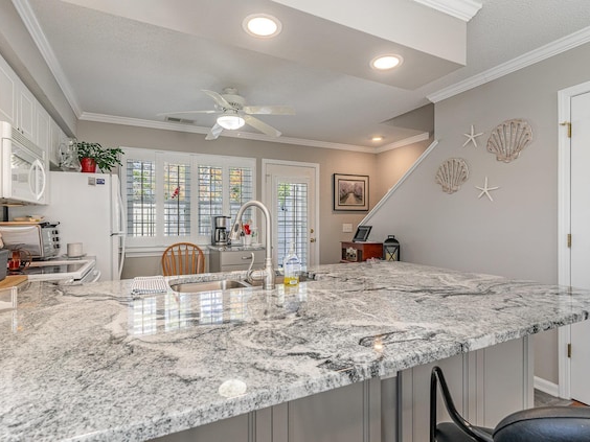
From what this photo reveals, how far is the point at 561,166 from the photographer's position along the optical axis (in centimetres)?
233

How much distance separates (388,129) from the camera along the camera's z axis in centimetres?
443

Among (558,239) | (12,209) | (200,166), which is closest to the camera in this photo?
(558,239)

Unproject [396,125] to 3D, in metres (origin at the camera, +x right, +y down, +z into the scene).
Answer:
(1.27, -1.18, 4.16)

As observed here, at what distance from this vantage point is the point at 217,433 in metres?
0.86

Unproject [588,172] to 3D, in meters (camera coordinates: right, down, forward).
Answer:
(1.95, -0.32, 2.21)

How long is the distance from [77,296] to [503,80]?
3.23m

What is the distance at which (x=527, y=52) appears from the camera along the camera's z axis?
2.46m

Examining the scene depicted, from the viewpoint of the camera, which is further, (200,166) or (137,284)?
(200,166)

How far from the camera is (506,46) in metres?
2.38

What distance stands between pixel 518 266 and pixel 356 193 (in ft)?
10.2

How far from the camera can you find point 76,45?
235 cm

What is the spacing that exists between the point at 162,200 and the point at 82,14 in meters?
2.47

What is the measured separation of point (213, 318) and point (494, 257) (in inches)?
102

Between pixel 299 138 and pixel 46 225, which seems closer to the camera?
pixel 46 225

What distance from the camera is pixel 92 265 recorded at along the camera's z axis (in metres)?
2.76

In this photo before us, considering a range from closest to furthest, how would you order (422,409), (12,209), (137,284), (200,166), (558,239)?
(422,409) < (137,284) < (558,239) < (12,209) < (200,166)

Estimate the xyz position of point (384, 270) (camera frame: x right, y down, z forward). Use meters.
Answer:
(0.53, 0.29, 1.99)

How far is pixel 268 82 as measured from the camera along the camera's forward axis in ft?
9.71

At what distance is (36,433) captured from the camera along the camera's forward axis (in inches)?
18.4

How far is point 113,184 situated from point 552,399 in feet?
13.0

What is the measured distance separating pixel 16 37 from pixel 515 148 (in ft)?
11.2

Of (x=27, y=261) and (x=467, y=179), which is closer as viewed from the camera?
(x=27, y=261)
